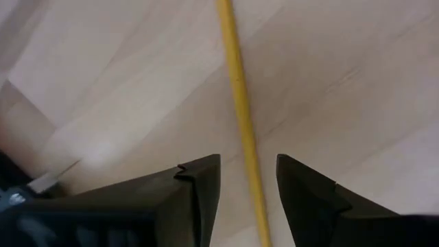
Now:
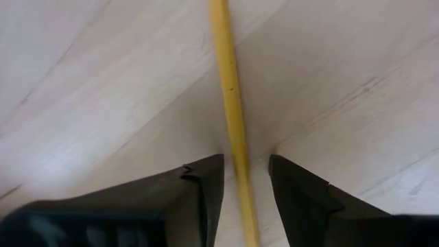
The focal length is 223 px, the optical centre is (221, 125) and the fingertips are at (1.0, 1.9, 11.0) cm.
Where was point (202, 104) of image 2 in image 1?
[215, 93]
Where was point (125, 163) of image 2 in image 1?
[155, 143]
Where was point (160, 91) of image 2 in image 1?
[183, 84]
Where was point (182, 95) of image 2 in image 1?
[200, 86]
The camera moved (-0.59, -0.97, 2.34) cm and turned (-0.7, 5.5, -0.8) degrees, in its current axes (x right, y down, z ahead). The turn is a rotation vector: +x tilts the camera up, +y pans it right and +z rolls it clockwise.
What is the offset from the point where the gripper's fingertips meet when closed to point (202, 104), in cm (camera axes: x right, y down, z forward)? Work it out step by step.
In image 1: (215, 93)
Lens distortion: small
Corrected for the turn = (215, 93) rotated by (0.7, -5.5, 0.8) degrees = (194, 90)
Disparity in y = 90 - 104 = -14 px
Pixels from centre = 90 - 125 = -35 px
Depth = (focal length × move down - pixels from centre × move ahead) / disparity = (223 × (-0.97) - (-35) × 2.34) / (-14) = (-216.31 - (-81.9)) / (-14) = -134.41 / (-14) = 9.6 cm
Right of the camera = (x - centre x) × depth / focal length = (202 - 221) × 9.6 / 223 = -0.8 cm
Down from the camera = (y - centre y) × depth / focal length = (104 - 125) × 9.6 / 223 = -0.9 cm
From the fingertips = (right, down, depth) - fingertips = (-0.8, -0.9, 9.6) - (1.0, 1.9, 11.0) = (-1.8, -2.8, -1.4) cm
Between the fingers? no
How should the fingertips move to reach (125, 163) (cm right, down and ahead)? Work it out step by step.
In image 1: (155, 143)
Lens distortion: small
Corrected for the turn = (155, 143) rotated by (0.7, -5.5, 0.8) degrees = (131, 140)
Disparity in y = 140 - 163 = -23 px
Pixels from centre = 140 - 125 = 15 px
Depth = (focal length × move down - pixels from centre × move ahead) / disparity = (223 × (-0.97) - 15 × 2.34) / (-23) = (-216.31 - 35.1) / (-23) = -251.41 / (-23) = 10.9 cm
Right of the camera = (x - centre x) × depth / focal length = (125 - 221) × 10.9 / 223 = -4.7 cm
Down from the camera = (y - centre y) × depth / focal length = (163 - 125) × 10.9 / 223 = 1.9 cm
From the fingertips = (right, down, depth) - fingertips = (-4.7, 1.9, 10.9) - (1.0, 1.9, 11.0) = (-5.7, 0.0, -0.1) cm
Between the fingers? no
